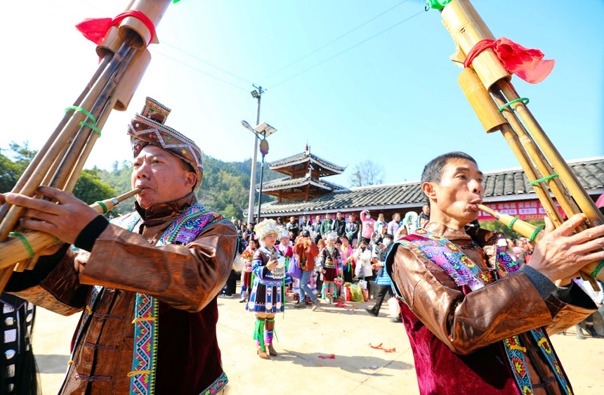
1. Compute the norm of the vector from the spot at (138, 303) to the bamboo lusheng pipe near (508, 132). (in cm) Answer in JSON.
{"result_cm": 130.4}
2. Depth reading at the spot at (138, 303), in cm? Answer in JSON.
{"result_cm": 102.5}
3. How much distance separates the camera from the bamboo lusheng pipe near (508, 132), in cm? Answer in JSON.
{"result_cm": 106.5}
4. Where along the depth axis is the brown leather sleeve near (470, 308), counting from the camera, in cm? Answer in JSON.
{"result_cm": 83.3}
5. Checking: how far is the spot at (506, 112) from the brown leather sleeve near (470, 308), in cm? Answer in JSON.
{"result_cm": 64.0}
